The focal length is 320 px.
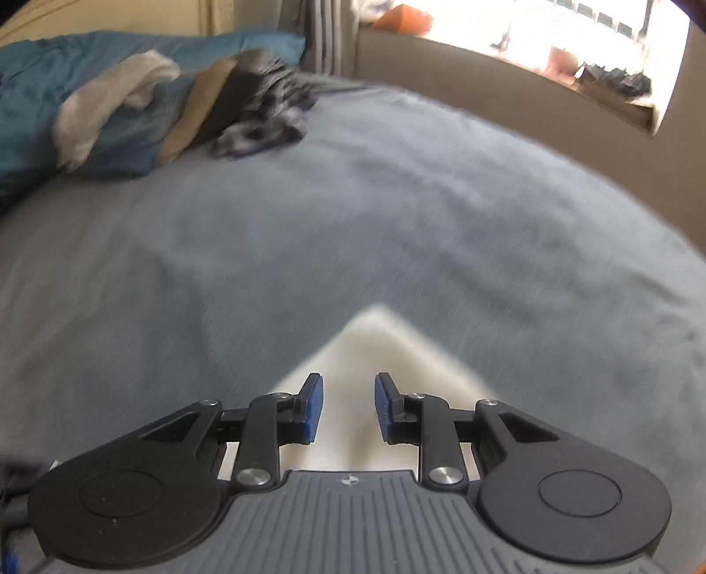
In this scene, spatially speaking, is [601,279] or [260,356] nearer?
[260,356]

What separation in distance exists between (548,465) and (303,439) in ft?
0.225

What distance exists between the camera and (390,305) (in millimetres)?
277

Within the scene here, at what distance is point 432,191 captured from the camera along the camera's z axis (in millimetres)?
396

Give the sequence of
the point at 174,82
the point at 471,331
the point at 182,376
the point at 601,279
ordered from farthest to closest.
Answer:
the point at 174,82, the point at 601,279, the point at 471,331, the point at 182,376

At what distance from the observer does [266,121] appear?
1.604 feet

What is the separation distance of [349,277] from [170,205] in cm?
25.3

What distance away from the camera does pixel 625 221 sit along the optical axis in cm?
42.3

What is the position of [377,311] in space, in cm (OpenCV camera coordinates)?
(2.2, 0.6, 27.2)

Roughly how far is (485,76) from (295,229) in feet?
4.249

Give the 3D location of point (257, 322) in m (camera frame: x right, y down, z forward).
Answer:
(-0.075, 0.015, 0.257)

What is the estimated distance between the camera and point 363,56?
4.217ft

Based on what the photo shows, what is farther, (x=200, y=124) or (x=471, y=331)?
(x=200, y=124)

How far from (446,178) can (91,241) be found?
48.1cm

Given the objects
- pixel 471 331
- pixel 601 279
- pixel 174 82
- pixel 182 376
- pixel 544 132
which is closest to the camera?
pixel 182 376

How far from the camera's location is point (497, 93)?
1074 mm

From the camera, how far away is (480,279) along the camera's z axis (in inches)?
11.92

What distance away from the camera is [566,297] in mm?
297

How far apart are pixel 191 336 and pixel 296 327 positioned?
8.7cm

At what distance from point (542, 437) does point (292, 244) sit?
11.18 inches

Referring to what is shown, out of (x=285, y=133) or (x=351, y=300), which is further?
(x=285, y=133)

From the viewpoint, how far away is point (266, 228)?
329mm

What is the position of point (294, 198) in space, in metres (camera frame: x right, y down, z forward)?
(-0.065, -0.121, 0.365)
